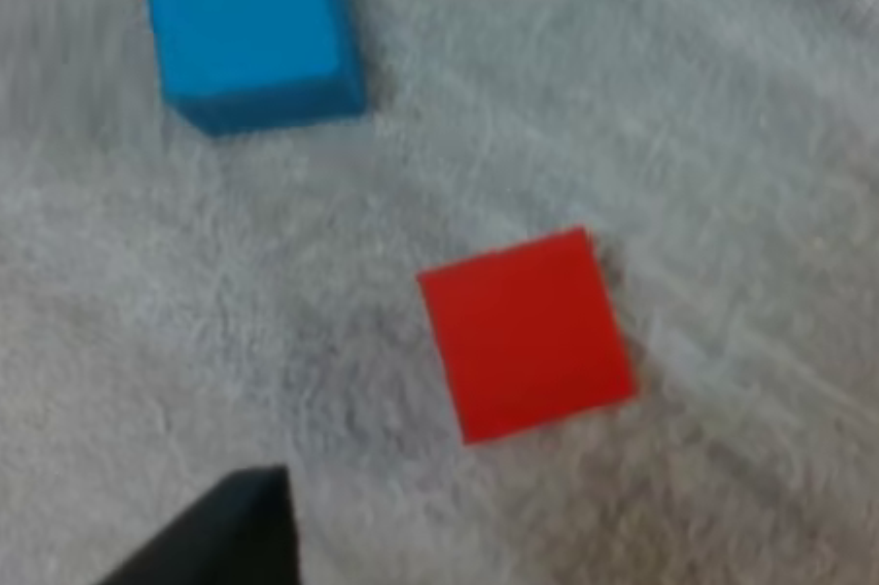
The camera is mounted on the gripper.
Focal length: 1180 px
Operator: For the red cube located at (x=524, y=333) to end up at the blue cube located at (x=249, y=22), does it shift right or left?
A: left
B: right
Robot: A
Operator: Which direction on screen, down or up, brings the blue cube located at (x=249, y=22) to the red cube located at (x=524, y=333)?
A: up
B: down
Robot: B
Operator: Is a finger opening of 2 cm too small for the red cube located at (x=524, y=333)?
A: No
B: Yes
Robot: B
